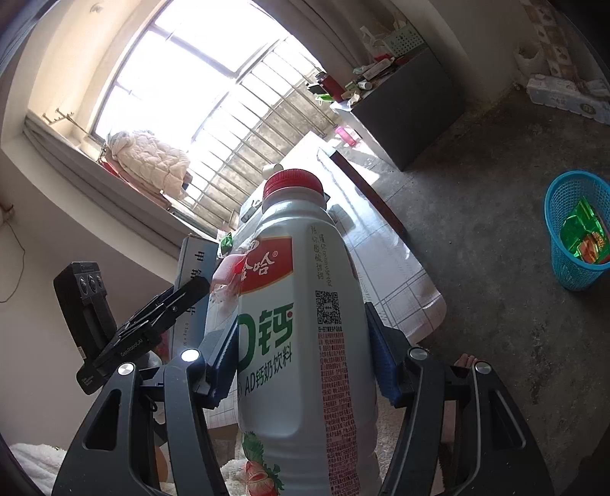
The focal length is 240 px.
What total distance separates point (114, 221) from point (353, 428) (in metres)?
1.652

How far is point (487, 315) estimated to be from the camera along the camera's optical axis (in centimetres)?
47.9

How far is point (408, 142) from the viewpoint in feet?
3.106

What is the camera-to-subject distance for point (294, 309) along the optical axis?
0.080 meters

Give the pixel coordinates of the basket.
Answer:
(575, 232)

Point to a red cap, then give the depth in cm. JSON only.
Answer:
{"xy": [293, 182], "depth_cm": 12.6}

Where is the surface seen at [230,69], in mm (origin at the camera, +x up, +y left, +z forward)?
(1790, 708, 1696)

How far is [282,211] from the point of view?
0.112 metres

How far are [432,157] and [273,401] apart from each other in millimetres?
1167

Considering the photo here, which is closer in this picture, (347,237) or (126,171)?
(347,237)

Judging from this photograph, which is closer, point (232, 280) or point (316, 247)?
point (316, 247)

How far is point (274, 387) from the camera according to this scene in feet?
0.223

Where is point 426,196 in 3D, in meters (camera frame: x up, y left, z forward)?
(0.231, -0.511, 0.851)

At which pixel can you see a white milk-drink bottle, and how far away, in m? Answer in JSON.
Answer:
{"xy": [297, 305], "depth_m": 0.081}

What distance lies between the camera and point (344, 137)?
158.1 centimetres

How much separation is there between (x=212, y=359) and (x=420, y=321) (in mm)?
190

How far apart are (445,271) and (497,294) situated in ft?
0.668

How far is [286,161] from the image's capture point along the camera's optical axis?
3.228ft

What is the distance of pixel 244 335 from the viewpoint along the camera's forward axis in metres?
0.084

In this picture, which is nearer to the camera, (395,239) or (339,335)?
(339,335)
